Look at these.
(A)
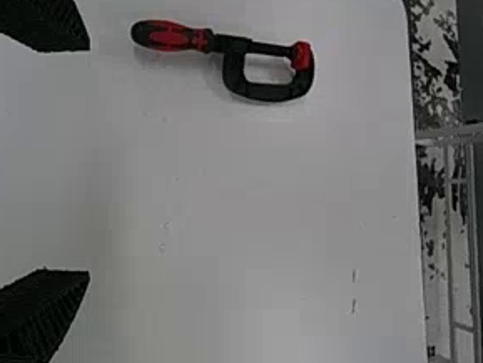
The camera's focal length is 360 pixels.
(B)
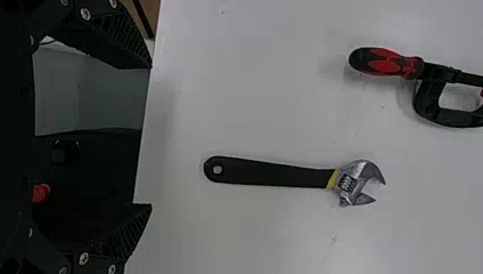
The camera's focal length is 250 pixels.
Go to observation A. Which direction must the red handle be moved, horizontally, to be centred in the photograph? right
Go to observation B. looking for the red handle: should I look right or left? right
